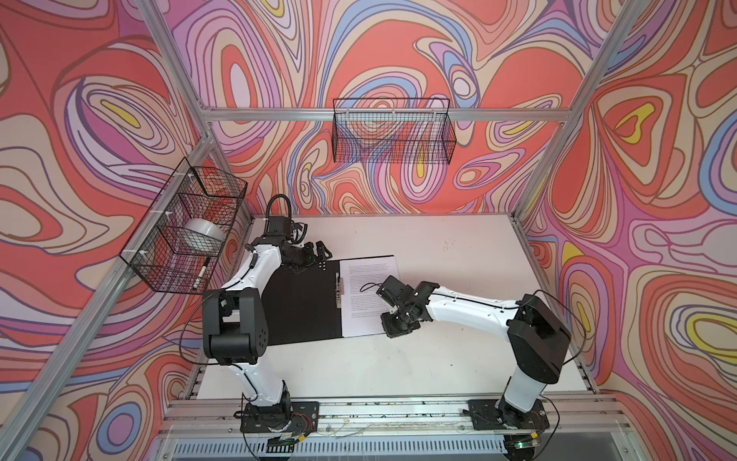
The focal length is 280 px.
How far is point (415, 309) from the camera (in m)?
0.623
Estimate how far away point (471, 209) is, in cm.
127.9
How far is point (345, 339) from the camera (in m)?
0.885
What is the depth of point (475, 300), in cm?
55.0
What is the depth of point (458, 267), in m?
1.061
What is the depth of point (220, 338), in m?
0.484
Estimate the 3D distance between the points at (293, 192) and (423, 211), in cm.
57.9
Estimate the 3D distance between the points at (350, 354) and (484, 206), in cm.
86.7
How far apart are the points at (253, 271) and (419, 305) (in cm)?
35.2
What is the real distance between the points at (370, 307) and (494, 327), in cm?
50.2
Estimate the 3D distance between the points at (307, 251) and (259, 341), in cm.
37.3
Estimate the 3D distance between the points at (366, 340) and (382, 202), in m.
0.603
